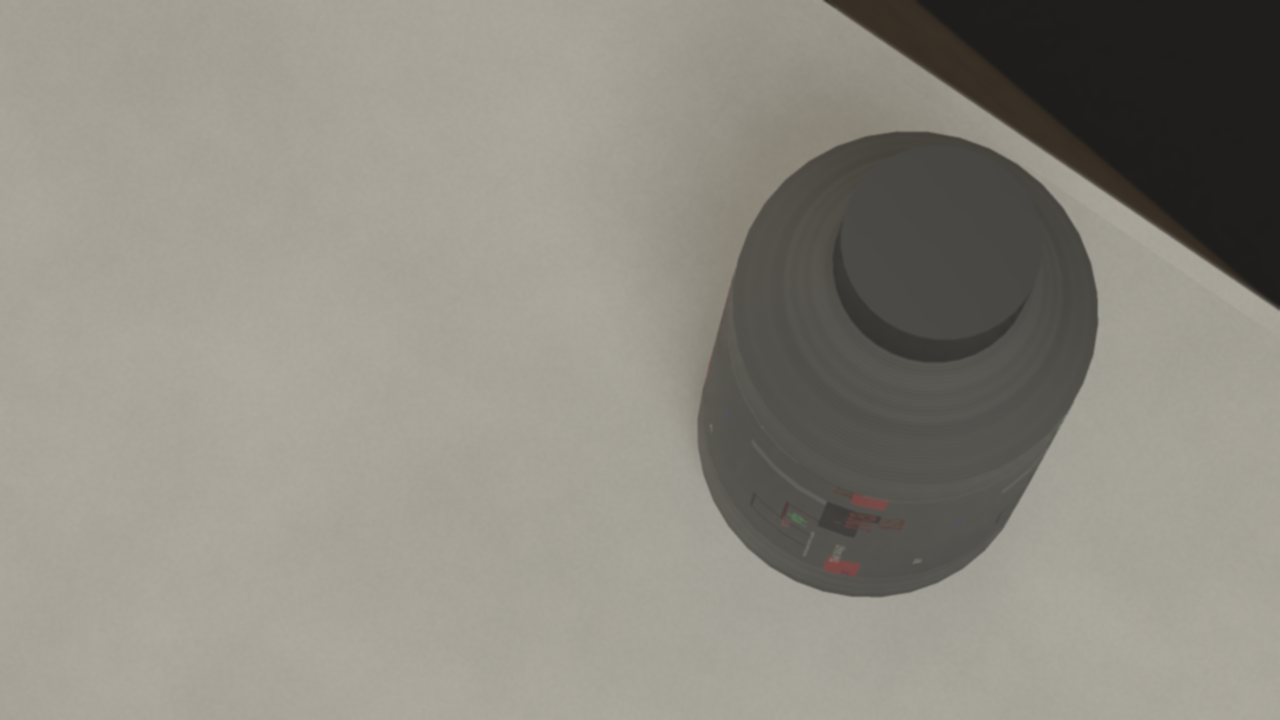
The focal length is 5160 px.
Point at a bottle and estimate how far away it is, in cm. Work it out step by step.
Pixel: (893, 361)
Edge pixels: (725, 304), (1060, 426)
Span in pixels = √((1060 − 725)² + (426 − 304)²) = 357 px
True span ≈ 5.5 cm
Distance from the camera = focal length × true span ÷ span in pixels = 5160 × 5.5 ÷ 357 = 79.5 cm
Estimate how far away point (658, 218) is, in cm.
88.0
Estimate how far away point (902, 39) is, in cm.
222.4
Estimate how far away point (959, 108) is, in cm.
88.9
